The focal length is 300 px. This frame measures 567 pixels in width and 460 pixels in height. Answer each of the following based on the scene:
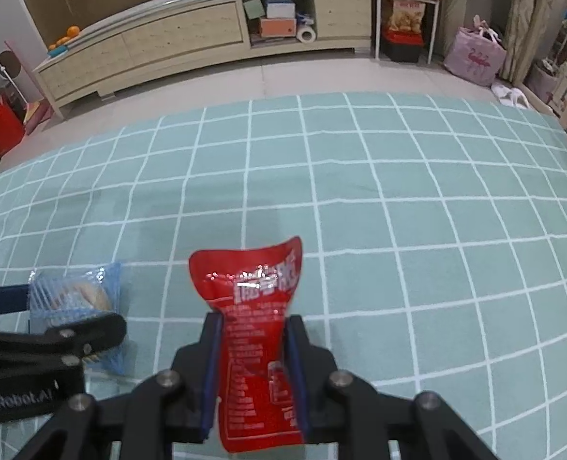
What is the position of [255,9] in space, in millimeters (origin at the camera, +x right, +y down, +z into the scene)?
(-94, -989, 1052)

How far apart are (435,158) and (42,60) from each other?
6.977ft

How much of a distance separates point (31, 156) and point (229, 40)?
1.17 meters

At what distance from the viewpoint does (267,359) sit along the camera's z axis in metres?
0.11

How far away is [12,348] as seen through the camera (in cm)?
6.5

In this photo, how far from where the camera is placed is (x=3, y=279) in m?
0.18

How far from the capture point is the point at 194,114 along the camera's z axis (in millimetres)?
264

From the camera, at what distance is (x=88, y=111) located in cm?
122.4

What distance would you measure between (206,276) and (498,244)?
183mm

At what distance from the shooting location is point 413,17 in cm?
100.5

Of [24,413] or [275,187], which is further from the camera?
[275,187]

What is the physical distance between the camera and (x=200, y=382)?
7.2 cm

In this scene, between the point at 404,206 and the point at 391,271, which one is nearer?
the point at 391,271

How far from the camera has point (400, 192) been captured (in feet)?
0.62

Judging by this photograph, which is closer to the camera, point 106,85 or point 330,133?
point 330,133

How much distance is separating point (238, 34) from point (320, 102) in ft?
3.82

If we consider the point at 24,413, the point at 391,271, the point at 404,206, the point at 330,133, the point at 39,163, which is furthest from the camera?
the point at 39,163

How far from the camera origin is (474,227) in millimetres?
170

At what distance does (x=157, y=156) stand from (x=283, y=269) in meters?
0.17

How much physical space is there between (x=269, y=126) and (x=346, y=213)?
0.11 m

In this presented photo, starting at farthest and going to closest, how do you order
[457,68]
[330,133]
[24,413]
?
[457,68] → [330,133] → [24,413]

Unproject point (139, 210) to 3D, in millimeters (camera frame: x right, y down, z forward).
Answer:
(-105, -15, 200)

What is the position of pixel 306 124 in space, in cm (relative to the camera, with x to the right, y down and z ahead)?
(2.1, -8.8, 23.7)
